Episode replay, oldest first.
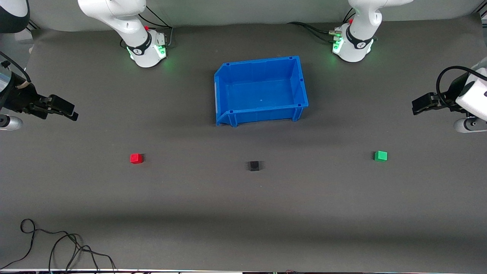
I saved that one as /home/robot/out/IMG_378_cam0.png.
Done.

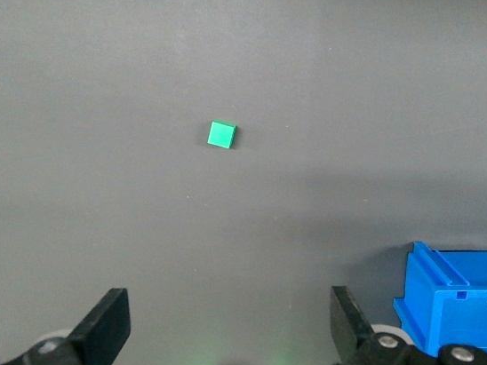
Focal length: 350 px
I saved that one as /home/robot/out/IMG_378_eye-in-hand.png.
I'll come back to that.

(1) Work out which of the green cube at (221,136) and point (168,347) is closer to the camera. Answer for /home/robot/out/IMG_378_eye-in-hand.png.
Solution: green cube at (221,136)
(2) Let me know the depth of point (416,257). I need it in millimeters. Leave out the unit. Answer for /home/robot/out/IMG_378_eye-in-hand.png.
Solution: 569
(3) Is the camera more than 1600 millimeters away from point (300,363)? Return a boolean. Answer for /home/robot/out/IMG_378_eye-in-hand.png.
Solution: false
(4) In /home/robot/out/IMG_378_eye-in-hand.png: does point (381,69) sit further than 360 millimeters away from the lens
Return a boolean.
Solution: true
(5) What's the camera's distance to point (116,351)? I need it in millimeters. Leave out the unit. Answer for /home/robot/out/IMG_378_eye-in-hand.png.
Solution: 140
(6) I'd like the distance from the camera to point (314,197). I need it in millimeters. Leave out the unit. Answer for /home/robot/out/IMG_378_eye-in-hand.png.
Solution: 590
